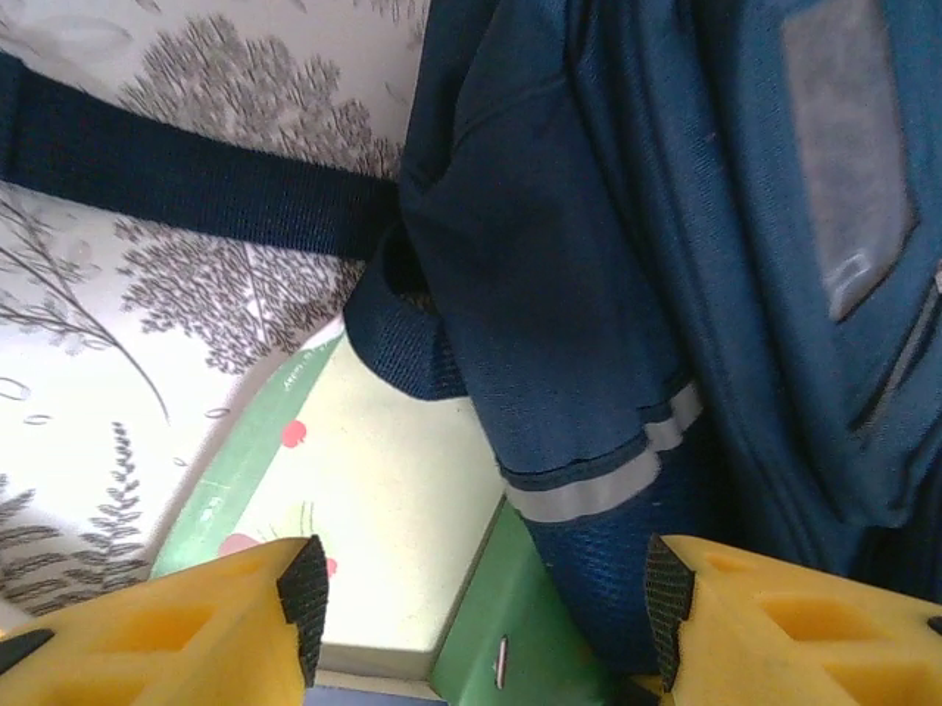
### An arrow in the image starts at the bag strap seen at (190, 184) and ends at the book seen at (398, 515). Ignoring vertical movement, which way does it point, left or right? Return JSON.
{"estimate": "right"}

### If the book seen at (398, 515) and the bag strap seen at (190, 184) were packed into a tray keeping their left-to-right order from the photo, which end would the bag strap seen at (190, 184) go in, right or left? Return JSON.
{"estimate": "left"}

